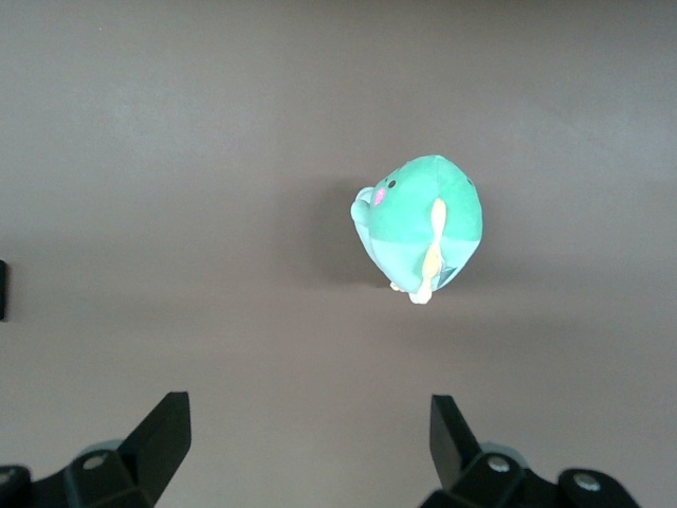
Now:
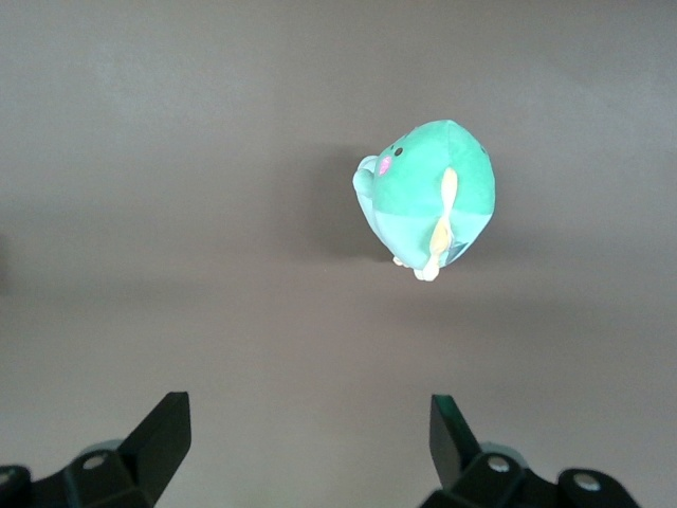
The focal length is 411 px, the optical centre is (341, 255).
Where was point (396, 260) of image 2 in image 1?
[392, 286]
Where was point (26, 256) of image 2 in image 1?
[40, 284]
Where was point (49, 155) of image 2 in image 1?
[66, 188]
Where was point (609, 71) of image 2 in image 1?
[587, 108]
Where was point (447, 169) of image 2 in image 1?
[437, 200]
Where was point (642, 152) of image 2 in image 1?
[623, 182]
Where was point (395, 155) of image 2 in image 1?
[388, 186]
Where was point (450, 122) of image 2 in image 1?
[438, 157]
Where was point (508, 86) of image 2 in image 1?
[494, 122]
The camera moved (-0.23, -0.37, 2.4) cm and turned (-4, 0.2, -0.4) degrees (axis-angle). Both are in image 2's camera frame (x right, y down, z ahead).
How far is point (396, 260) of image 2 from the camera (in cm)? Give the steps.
Same point in image 1: (392, 286)
Lens distortion: small
Without the rotation = (392, 286) rotated by (4, -0.2, 0.4) degrees = (390, 258)
Disparity in x = 390 − 396 = -6 px, too small to triangulate
Depth by eye ≈ 49.6 cm
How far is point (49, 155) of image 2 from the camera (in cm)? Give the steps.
Same point in image 1: (66, 188)
Lens distortion: small
Without the rotation = (66, 188) rotated by (4, -0.2, 0.4) degrees = (61, 156)
Disparity in x = 61 − 49 = 12 px
Pixels from centre = 61 − 341 = -280 px
Depth = (focal length × move right − pixels from centre × move ahead) / disparity = (411 × (-0.23) − (-280) × 2.4) / 12 = (-94.53 − (-672)) / 12 = 577.47 / 12 = 48.1 cm
